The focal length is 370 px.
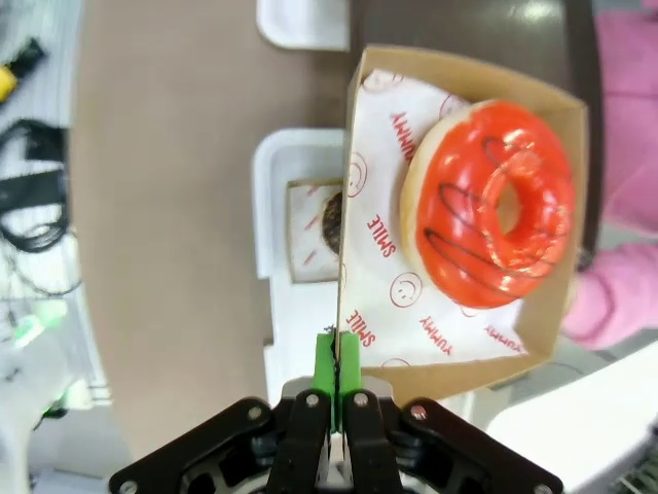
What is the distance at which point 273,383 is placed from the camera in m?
0.512

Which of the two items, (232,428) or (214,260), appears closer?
(232,428)

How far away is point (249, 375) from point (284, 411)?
0.452 meters

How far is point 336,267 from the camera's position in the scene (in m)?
0.497

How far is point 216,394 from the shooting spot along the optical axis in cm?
52.2

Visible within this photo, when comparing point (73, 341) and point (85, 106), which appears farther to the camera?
point (73, 341)

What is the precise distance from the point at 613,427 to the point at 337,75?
53.10 inches

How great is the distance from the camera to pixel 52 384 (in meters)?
0.509

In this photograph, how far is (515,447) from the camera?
761mm

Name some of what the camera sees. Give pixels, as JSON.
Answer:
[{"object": "red-glazed donut", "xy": [491, 203]}, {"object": "brown paper tray", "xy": [452, 310]}]

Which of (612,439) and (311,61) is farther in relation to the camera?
(612,439)

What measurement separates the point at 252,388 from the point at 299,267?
0.679 feet

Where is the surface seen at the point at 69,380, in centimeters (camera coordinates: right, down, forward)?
(-50.5, 24.2, 57.2)

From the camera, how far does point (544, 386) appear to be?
76.1 centimetres

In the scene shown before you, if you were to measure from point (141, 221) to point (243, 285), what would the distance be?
161 mm

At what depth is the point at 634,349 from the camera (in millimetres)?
856

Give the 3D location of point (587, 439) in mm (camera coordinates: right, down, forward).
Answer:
(813, 581, 870)

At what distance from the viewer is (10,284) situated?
0.521 m
